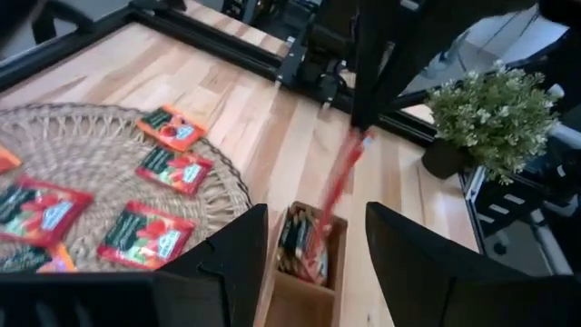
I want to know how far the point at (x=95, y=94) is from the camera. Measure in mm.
419 mm
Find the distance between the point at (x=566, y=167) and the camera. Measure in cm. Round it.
63 cm
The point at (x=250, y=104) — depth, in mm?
525 mm
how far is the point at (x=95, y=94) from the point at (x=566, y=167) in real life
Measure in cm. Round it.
91 cm
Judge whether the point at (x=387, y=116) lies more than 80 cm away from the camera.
no
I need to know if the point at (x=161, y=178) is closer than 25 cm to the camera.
no
